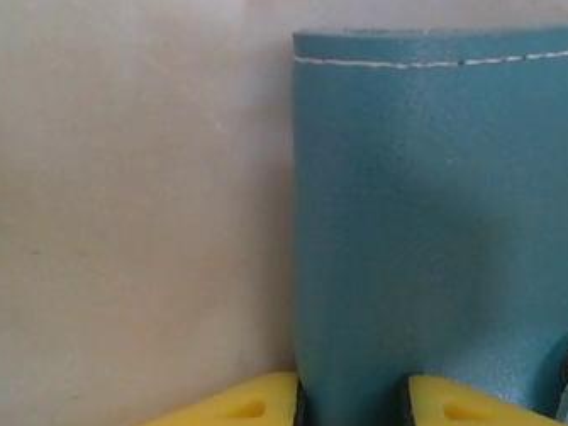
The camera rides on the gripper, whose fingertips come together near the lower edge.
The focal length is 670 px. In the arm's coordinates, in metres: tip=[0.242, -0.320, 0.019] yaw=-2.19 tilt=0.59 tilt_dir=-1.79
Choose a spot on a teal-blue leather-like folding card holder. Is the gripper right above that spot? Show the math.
Teal-blue leather-like folding card holder: at (507, 192)
Spot straight below the gripper: (357, 409)
Gap right in the image: about 0.015 m
Gap up in the image: about 0.033 m
Image right, in the arm's axes = (cos(yaw), sin(yaw)) = (cos(-2.19), sin(-2.19)) = (-0.580, -0.814)
Image up, in the arm's axes = (-sin(yaw), cos(yaw)) = (0.814, -0.580)
Move = gap right * image right + gap up * image up = 0.015 * (-0.580, -0.814) + 0.033 * (0.814, -0.580) = (0.018, -0.031) m
Target = tip + move = (0.242, -0.320) + (0.018, -0.031) = (0.260, -0.351) m
Length of the move = sqrt(0.018^2 + (-0.031)^2) = 0.036 m
Lined up (within 0.02 m)? 0.036 >= 0.02, so no
